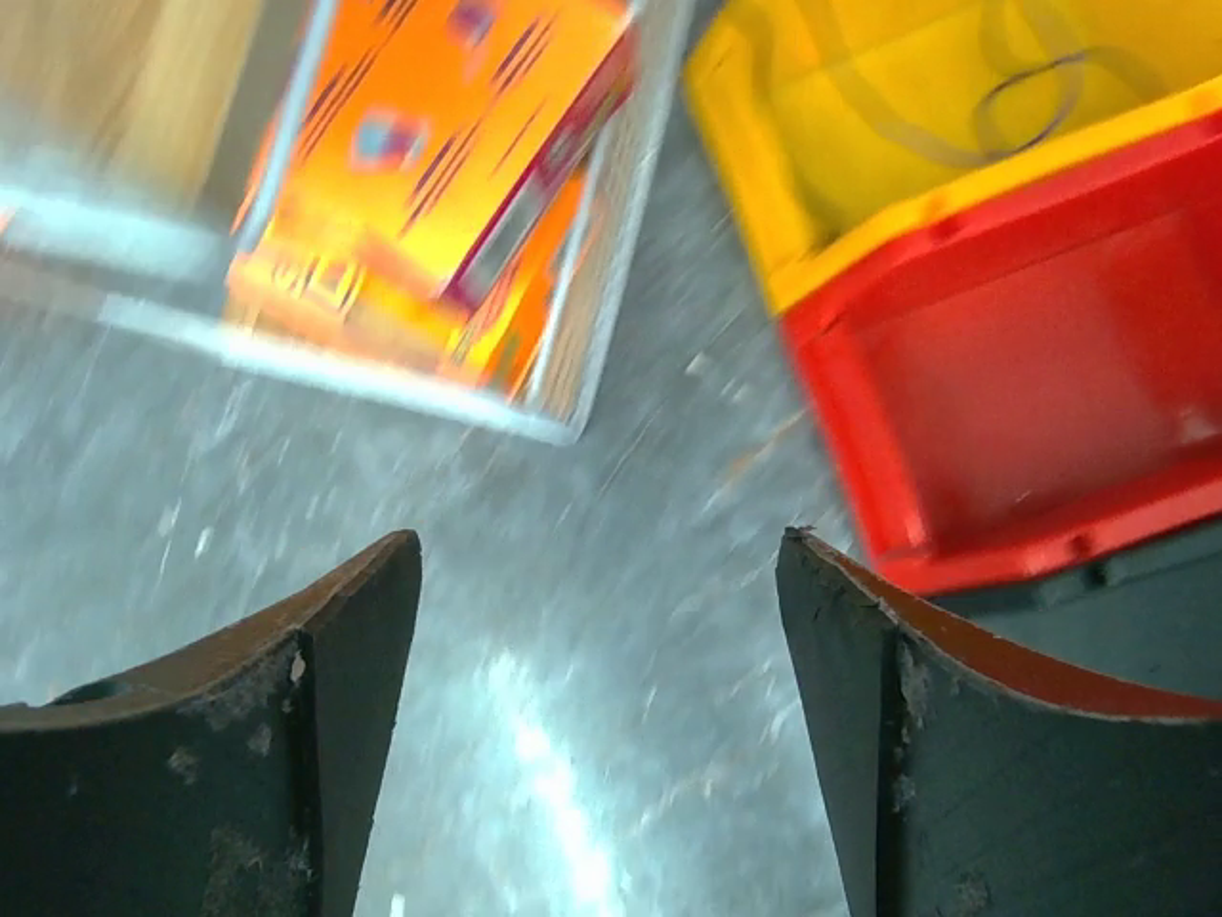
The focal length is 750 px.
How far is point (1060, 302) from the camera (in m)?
0.311
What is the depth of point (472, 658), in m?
0.348
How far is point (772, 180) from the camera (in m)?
0.298
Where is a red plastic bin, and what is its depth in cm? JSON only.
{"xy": [1012, 371], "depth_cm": 31.2}
